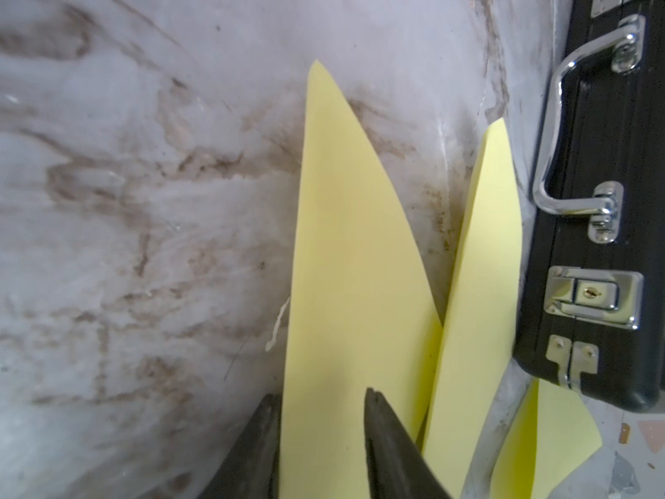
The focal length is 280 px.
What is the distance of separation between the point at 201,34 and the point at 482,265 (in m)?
0.147

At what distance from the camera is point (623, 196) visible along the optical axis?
0.539 feet

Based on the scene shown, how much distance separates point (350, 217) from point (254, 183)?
3.9 cm

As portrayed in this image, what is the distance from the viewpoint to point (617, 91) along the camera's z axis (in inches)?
7.10

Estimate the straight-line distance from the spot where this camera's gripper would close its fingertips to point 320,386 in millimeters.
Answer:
9

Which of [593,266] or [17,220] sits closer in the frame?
[17,220]

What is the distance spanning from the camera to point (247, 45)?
0.285ft

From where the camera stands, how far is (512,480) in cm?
18.2

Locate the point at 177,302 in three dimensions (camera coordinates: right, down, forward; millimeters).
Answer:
(-45, 14, 79)

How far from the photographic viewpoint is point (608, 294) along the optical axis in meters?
0.154

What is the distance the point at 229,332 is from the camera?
0.088 m

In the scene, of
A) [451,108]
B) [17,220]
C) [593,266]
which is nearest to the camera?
[17,220]

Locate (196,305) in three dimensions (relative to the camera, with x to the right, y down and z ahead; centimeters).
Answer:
(-4.1, 1.6, 8.2)

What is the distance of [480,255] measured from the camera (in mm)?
141

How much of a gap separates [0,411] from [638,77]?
312 millimetres

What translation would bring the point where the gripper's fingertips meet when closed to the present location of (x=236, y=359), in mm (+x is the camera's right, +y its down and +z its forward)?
(-29, -17, -6)

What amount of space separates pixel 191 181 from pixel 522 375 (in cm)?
23.6

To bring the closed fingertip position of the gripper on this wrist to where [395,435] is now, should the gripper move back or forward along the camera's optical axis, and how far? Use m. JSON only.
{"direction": "back", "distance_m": 0.021}

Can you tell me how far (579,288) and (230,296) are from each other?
0.189 meters

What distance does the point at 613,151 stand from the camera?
0.572 feet

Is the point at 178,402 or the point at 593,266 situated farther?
the point at 593,266

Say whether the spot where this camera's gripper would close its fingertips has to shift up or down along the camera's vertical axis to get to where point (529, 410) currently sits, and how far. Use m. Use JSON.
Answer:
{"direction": "down", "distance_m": 0.055}

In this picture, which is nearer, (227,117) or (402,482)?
(402,482)

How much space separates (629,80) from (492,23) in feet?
0.313

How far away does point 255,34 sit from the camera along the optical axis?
8.8cm

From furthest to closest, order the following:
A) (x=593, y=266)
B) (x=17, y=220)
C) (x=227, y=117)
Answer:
(x=593, y=266), (x=227, y=117), (x=17, y=220)

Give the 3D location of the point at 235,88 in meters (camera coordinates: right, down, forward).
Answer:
(-0.030, -0.047, 0.086)
